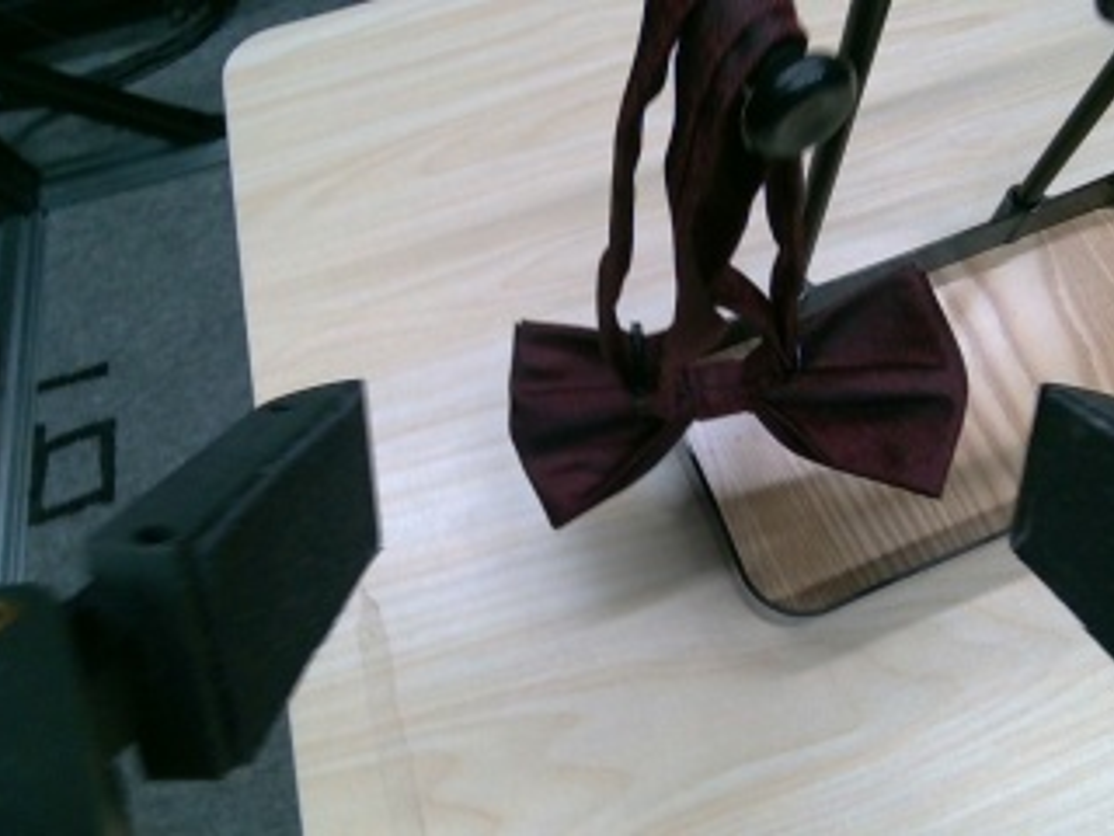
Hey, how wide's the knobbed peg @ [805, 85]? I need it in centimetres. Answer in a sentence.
I'd say 1.1 cm.
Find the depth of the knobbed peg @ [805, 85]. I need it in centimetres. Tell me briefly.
Looks like 8.2 cm.
